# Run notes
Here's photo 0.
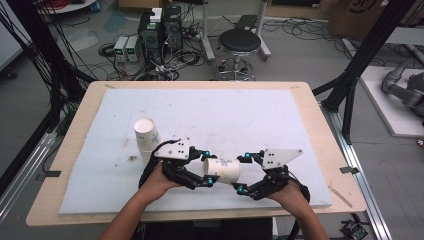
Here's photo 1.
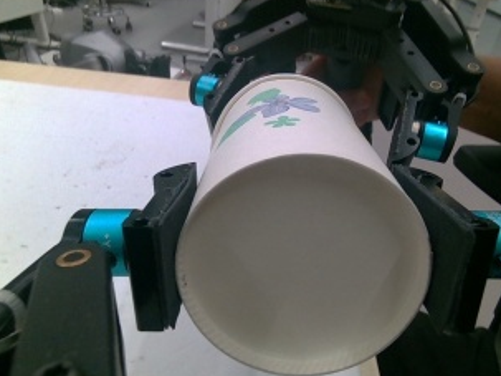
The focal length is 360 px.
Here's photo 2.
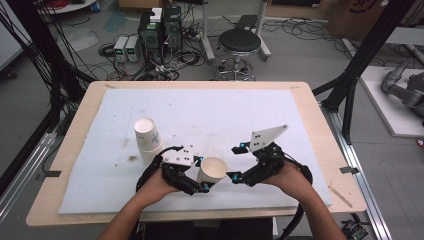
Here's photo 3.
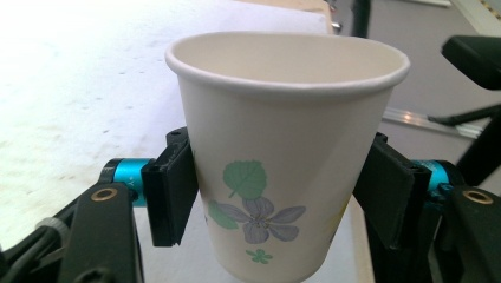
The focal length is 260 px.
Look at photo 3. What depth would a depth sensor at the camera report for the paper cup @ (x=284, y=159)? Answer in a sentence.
The distance between the lens and the paper cup @ (x=284, y=159) is 6.2 centimeters.

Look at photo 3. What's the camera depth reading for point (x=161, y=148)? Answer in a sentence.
In camera coordinates, point (x=161, y=148) has a depth of 20.6 centimeters.

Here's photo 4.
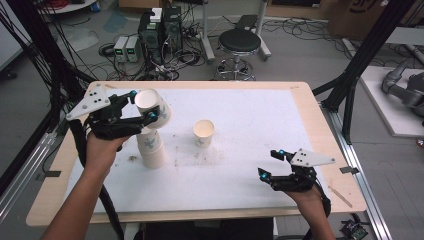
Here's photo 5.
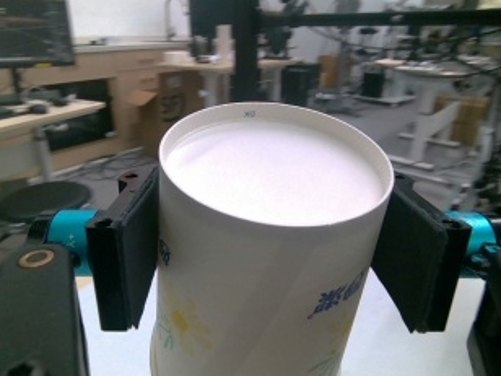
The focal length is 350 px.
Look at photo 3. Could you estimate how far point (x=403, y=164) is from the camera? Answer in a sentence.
The z-distance from the camera to point (x=403, y=164) is 7.3 centimeters.

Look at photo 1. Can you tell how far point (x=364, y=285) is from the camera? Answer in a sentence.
Relative to the camera, point (x=364, y=285) sits at a depth of 7.8 centimeters.

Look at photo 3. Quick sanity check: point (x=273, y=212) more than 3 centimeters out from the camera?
yep

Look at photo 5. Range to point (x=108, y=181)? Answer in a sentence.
The image puts point (x=108, y=181) at a depth of 235.2 centimeters.

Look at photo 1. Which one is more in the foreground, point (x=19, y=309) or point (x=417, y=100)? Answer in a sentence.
Weighing point (x=19, y=309) against point (x=417, y=100) for camera distance, the nearer is point (x=19, y=309).

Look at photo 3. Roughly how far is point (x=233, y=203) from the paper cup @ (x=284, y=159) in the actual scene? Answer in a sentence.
The distance of point (x=233, y=203) from the paper cup @ (x=284, y=159) is about 2.3 centimeters.

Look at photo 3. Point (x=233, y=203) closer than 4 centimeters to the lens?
nope

